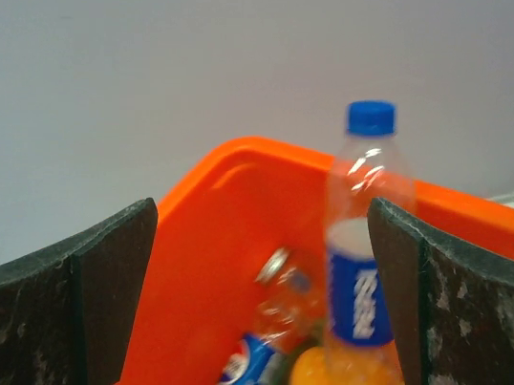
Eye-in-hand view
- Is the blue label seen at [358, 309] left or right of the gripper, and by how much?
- right 6.3 cm
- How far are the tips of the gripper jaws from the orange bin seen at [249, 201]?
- 24.5 cm
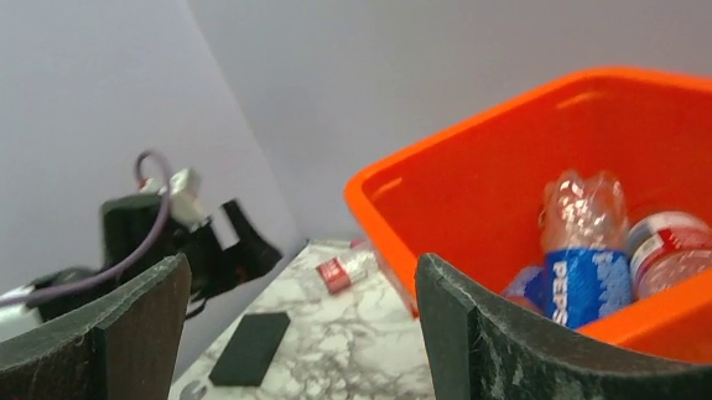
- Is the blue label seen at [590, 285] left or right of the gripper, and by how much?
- right 20.3 cm
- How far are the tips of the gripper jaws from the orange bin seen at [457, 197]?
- 37.7 cm
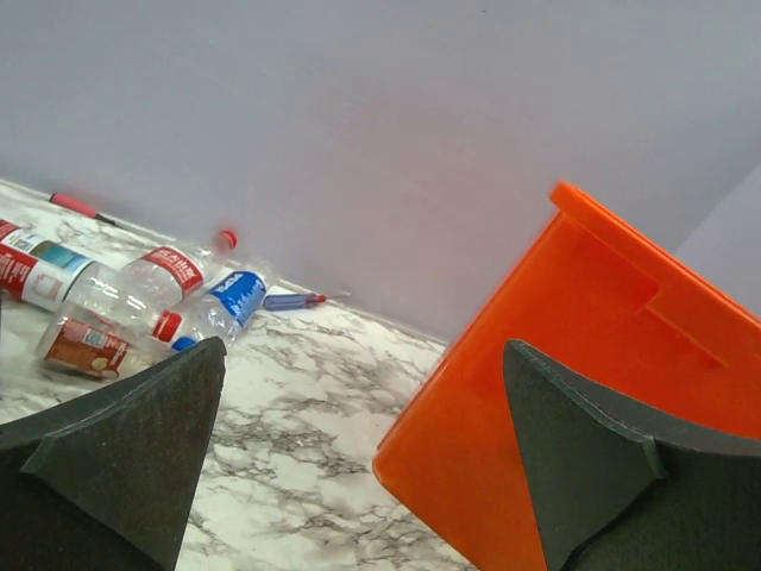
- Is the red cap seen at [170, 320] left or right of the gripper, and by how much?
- left 22.1 cm
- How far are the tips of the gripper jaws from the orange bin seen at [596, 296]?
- 30.8 cm
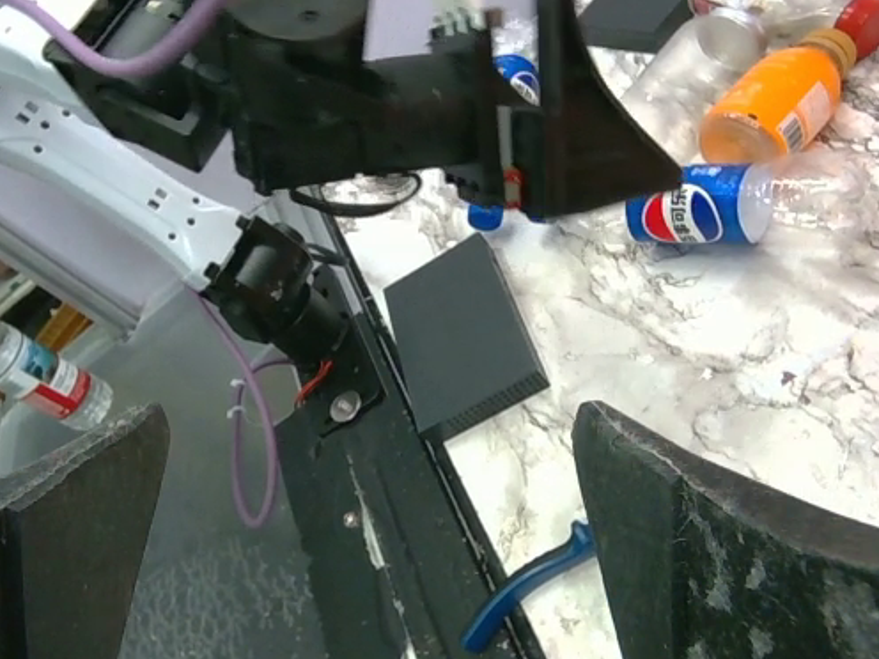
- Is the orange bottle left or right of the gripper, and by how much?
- right 25.5 cm
